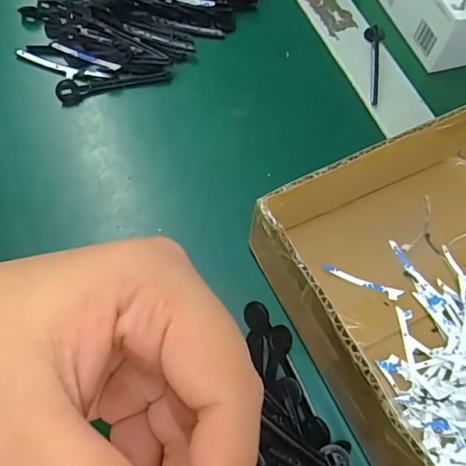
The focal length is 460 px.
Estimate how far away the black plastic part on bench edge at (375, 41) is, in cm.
32.8
